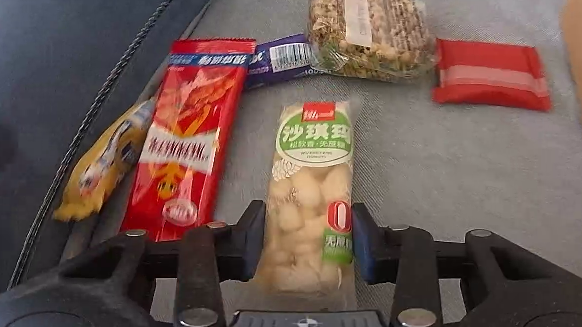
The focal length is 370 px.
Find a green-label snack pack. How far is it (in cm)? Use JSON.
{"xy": [307, 253], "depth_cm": 12.2}
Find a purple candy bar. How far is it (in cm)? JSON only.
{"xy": [286, 58], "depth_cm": 23.2}
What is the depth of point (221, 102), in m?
0.21
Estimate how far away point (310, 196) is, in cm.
13.3
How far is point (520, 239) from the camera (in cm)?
16.3
